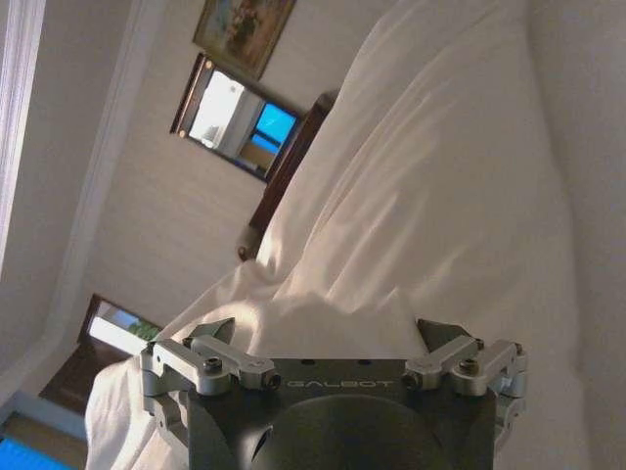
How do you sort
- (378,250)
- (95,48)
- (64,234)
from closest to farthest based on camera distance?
(378,250) < (95,48) < (64,234)

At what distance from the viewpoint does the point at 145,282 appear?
14.038 feet

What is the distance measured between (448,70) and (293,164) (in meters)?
2.486

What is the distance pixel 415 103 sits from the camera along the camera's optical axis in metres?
0.466

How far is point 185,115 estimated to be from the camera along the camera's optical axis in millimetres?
3310

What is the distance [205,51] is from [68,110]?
3.783 ft

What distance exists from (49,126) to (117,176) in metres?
0.945

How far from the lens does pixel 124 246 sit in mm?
4087

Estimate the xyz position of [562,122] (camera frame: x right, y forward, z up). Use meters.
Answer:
(0.301, 0.449, 0.136)

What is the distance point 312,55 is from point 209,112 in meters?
0.992

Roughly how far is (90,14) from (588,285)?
10.702 feet

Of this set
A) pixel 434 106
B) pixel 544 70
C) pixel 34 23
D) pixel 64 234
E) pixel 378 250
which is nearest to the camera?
pixel 378 250

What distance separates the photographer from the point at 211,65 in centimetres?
311.0

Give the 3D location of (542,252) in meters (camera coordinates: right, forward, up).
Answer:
(0.189, 0.307, -0.012)

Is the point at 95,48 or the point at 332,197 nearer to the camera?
the point at 332,197

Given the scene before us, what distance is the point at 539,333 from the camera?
0.266m

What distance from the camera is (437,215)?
33.2 cm

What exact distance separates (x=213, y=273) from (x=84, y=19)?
96.55 inches

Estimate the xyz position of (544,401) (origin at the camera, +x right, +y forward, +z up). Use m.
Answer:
(0.152, 0.244, -0.106)

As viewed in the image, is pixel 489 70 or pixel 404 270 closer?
pixel 404 270

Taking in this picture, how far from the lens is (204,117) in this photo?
3.323 m

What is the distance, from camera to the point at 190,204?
3759 millimetres

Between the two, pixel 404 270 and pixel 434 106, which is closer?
pixel 404 270
